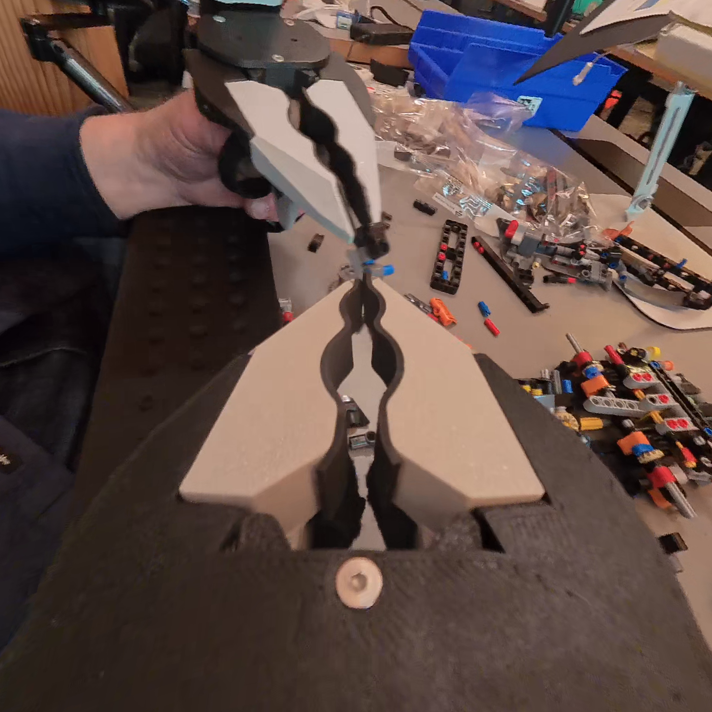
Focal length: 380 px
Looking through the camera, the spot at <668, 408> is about 24.0 cm away.
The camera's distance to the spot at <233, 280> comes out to 25.9 cm.
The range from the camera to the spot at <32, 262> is 33.2 cm.
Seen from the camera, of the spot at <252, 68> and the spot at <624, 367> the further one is the spot at <624, 367>.
